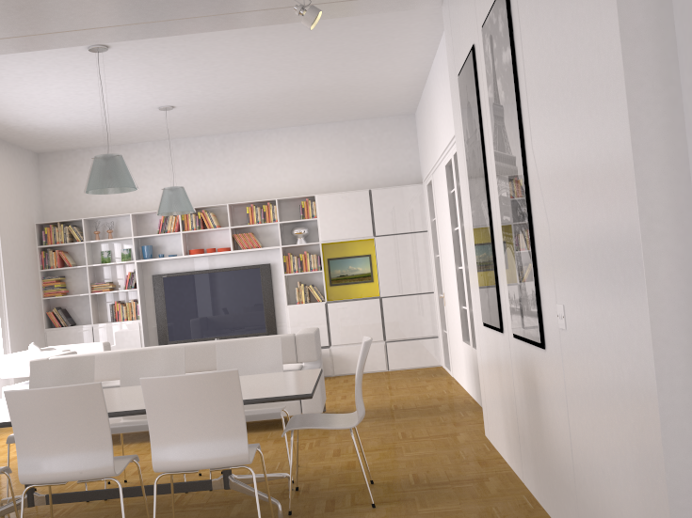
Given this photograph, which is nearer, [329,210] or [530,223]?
[530,223]

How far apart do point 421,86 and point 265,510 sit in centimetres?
637

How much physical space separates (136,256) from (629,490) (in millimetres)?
9401

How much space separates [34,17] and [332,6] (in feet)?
6.95

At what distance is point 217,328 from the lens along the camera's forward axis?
11519 mm

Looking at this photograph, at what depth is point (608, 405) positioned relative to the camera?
9.85 ft

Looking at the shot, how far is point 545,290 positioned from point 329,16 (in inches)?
136

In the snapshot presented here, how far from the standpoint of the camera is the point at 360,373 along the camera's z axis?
15.7 ft

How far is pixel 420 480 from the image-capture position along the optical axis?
17.1 ft

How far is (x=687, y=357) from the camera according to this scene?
8.17ft

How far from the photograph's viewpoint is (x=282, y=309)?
11.6 metres

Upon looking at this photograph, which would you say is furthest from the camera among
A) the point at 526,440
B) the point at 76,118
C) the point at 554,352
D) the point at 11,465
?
the point at 76,118

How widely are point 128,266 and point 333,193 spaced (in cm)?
306

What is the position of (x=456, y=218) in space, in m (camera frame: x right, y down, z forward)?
(1.13, -0.42, 8.61)

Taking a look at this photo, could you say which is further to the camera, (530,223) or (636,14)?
(530,223)

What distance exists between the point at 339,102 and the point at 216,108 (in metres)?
1.54

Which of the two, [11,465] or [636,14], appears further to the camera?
[11,465]

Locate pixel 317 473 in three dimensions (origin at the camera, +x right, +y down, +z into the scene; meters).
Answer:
(-0.19, 1.46, 5.66)

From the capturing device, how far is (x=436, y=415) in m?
7.46

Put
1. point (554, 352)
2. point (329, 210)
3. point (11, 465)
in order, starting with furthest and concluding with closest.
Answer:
1. point (329, 210)
2. point (11, 465)
3. point (554, 352)

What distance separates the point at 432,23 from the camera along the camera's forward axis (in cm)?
749

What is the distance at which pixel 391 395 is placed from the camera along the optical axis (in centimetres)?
901

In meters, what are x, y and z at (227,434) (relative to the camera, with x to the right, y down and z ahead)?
(-0.57, 0.85, 4.00)
